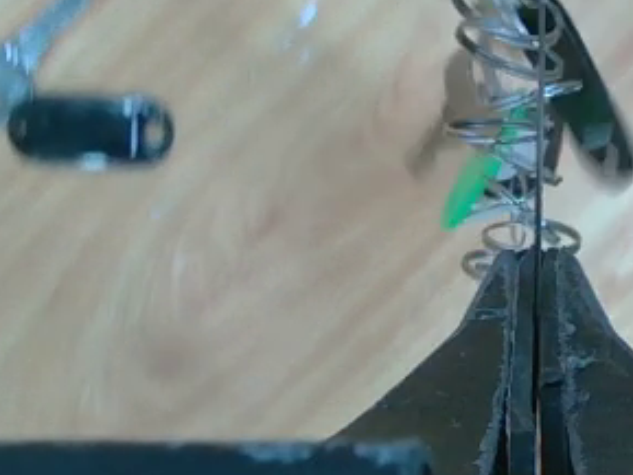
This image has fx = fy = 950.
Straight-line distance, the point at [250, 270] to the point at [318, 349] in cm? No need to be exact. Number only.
3
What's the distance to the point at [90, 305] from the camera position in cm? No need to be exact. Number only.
33
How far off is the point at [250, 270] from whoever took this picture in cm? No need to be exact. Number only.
32
